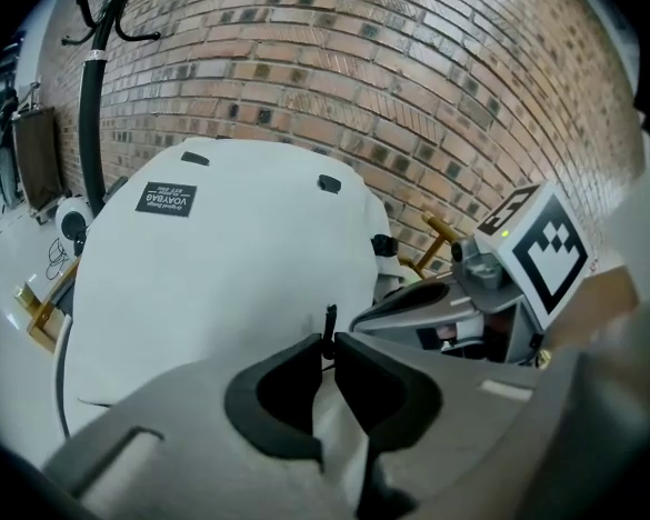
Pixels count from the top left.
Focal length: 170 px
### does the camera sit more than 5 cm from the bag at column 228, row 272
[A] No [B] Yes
[B]

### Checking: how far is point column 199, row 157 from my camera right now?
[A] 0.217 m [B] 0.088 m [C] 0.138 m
[C]

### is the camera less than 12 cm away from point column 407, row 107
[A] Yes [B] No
[B]

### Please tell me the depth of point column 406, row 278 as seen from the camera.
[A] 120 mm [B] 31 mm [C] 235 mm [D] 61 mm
[C]

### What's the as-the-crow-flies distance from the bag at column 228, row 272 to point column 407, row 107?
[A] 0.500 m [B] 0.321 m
[A]

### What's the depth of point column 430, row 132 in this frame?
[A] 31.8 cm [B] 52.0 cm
[A]

